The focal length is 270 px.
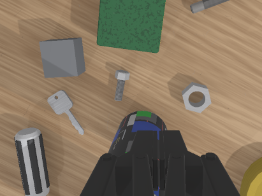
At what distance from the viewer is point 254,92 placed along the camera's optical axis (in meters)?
0.263

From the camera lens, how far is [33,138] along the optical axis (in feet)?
0.933

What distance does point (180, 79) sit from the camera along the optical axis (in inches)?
10.58

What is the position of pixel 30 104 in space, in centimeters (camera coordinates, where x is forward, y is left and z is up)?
(29.7, 10.8, -0.7)

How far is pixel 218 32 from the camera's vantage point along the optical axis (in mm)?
250

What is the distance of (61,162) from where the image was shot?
314mm

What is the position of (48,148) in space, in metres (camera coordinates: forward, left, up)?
(0.310, 0.091, -0.055)

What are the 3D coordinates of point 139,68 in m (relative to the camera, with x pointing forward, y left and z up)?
(0.271, -0.009, 0.030)

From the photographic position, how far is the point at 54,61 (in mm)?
252

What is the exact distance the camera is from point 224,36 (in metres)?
0.251

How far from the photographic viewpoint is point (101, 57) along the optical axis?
272mm

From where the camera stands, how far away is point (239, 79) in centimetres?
26.1
